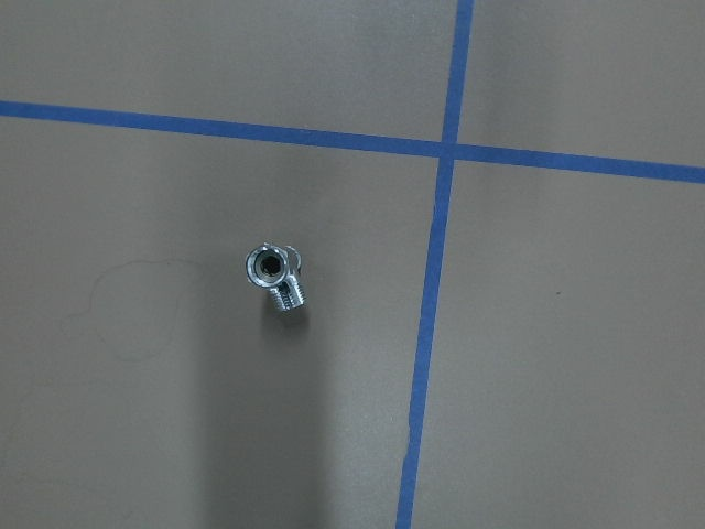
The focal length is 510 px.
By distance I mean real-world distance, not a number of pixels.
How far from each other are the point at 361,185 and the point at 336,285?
68 millimetres

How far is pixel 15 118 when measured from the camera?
1.123ft

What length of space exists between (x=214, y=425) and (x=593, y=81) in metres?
0.335

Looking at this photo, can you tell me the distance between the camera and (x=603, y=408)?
332mm

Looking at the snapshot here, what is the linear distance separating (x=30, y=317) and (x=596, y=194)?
0.387m

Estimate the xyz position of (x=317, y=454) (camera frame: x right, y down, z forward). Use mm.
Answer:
(-24, 130, 345)

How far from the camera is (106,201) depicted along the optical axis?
34.2 centimetres

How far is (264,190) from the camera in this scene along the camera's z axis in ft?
1.101

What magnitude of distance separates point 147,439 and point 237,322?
0.344 ft

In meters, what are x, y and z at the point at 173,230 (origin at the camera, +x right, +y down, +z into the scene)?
(-0.120, -0.021, 0.341)

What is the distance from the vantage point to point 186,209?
0.339m

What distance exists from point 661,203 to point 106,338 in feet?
1.235

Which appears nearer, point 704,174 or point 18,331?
point 704,174

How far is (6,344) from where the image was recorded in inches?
13.85

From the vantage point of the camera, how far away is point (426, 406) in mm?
339

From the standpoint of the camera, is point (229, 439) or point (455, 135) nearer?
point (455, 135)

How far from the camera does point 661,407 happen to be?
12.98 inches

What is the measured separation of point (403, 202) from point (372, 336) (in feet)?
0.299

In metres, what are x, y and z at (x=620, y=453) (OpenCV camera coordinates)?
(0.176, 0.126, 0.333)

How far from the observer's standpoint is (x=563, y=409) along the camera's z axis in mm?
334
